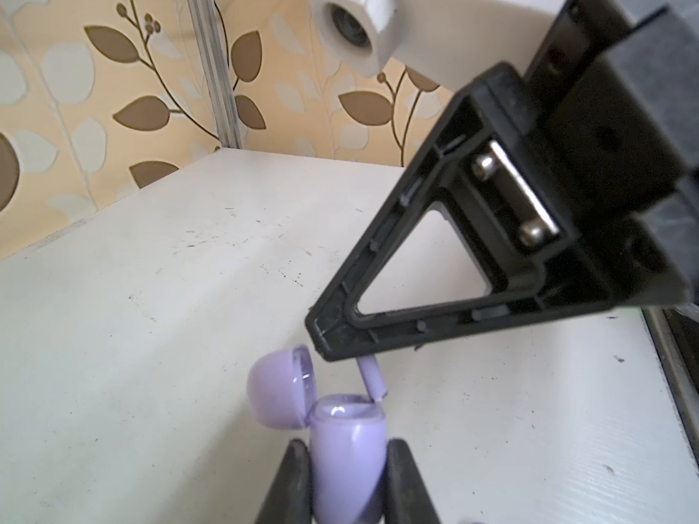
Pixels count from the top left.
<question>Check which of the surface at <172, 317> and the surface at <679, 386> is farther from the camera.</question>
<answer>surface at <172, 317></answer>
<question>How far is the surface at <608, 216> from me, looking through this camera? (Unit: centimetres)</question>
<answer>8.1</answer>
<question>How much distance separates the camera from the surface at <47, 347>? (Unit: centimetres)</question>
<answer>31.4</answer>
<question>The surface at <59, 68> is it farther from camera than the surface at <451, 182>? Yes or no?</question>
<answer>yes</answer>
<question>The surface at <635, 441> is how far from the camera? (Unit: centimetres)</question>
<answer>22.4</answer>
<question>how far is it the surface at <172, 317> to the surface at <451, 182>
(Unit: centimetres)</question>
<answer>31.6</answer>
